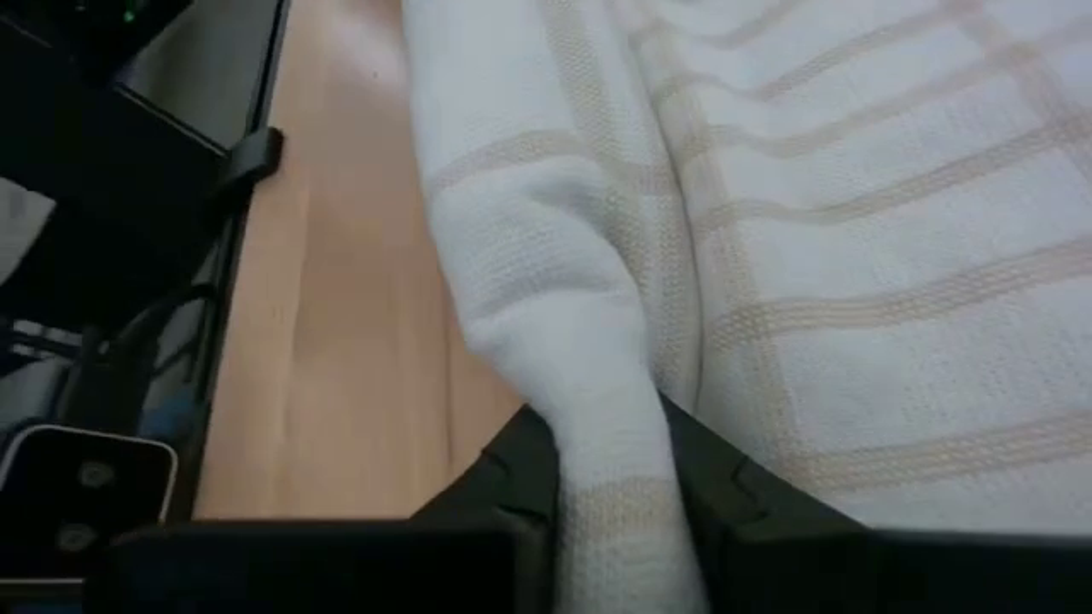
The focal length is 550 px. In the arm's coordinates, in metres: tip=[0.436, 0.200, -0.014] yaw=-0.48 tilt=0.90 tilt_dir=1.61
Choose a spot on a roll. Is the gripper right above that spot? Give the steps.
Roll: at (601, 447)
Going straight down, the gripper lands at: (602, 403)
Offset right in the picture: about 0.014 m
Offset up in the picture: about -0.013 m
Picture right, in the arm's axes = (cos(yaw), sin(yaw)) = (cos(-0.48), sin(-0.48)) = (0.887, -0.462)
Picture up, in the arm's axes = (-sin(yaw), cos(yaw)) = (0.462, 0.887)
Move = offset right * picture right + offset up * picture up = 0.014 * (0.887, -0.462) + (-0.013) * (0.462, 0.887) = (0.006, -0.018) m
Target = tip + move = (0.436, 0.200) + (0.006, -0.018) = (0.442, 0.182) m
Length of the move = sqrt(0.006^2 + (-0.018)^2) = 0.019 m
Lined up (within 0.02 m)? 0.019 < 0.02, so yes
